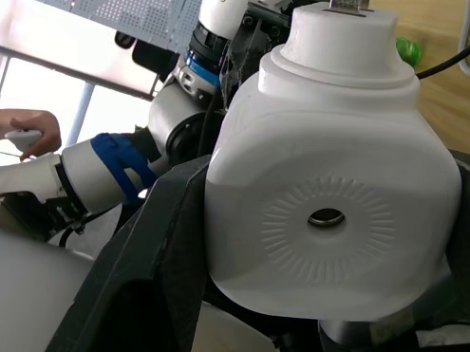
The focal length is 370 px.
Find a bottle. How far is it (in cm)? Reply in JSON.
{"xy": [332, 188], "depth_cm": 7.8}
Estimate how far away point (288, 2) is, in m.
0.20
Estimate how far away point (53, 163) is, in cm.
30.2
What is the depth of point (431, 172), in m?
0.07
